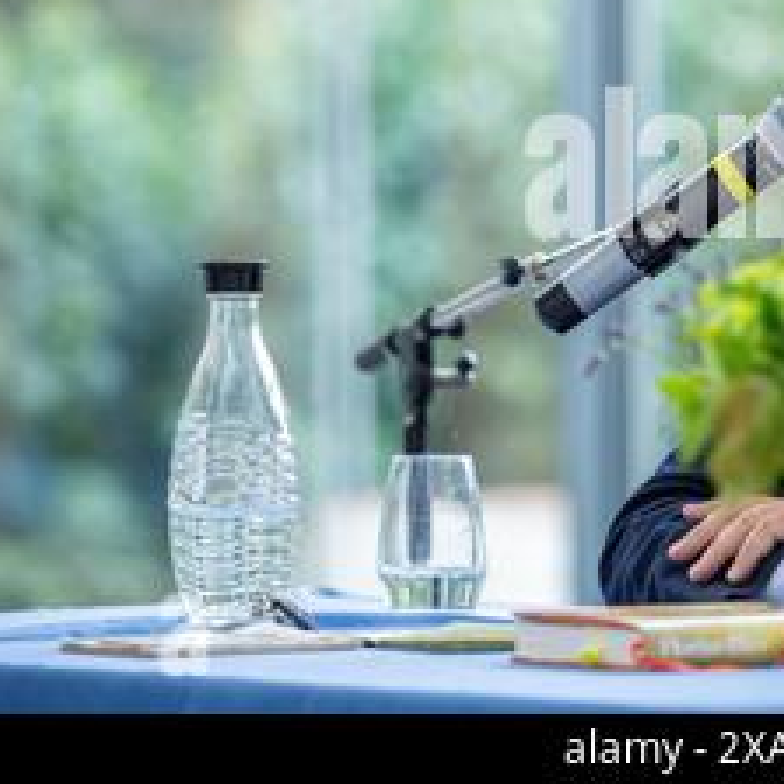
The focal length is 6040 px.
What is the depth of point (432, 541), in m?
5.051
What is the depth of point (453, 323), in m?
5.047
